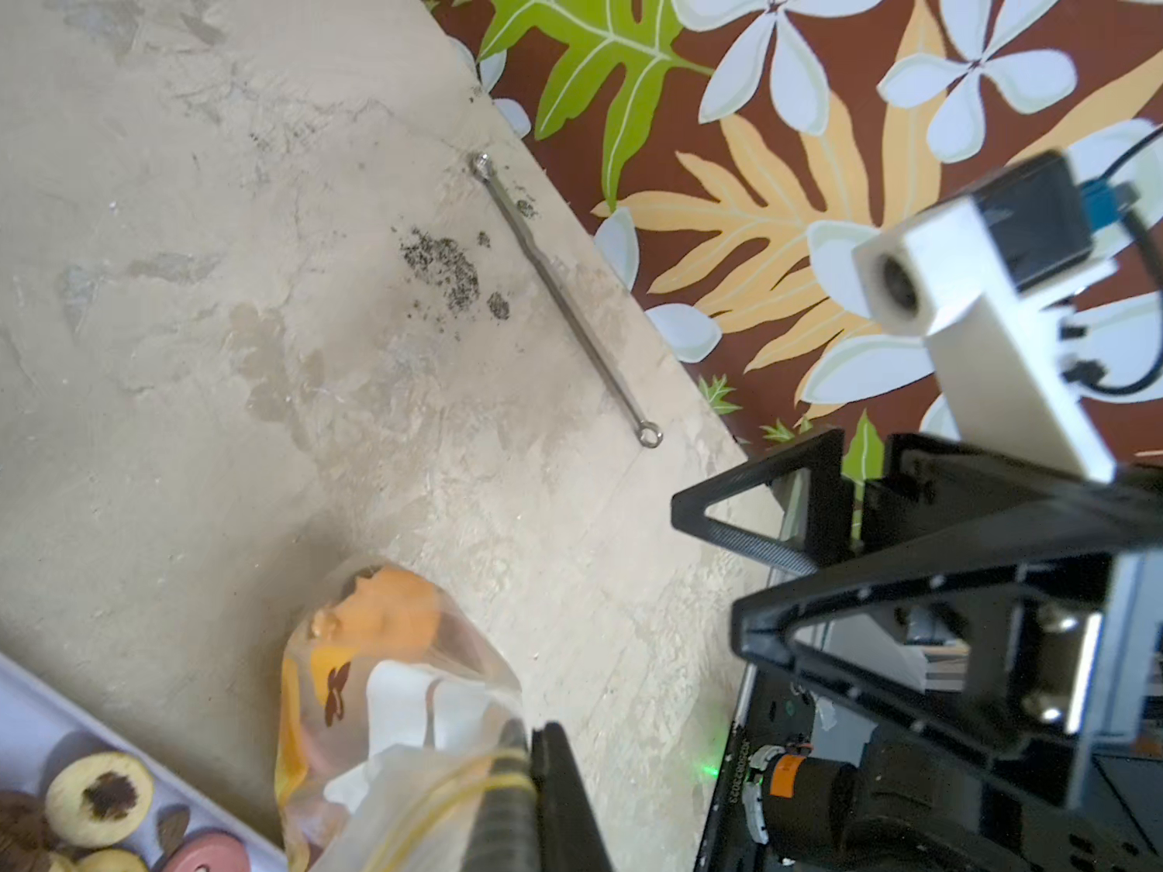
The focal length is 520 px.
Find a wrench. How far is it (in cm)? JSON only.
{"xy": [650, 434], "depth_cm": 41.8}
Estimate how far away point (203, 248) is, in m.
0.256
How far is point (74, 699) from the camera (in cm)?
18.7
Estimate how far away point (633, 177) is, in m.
0.468
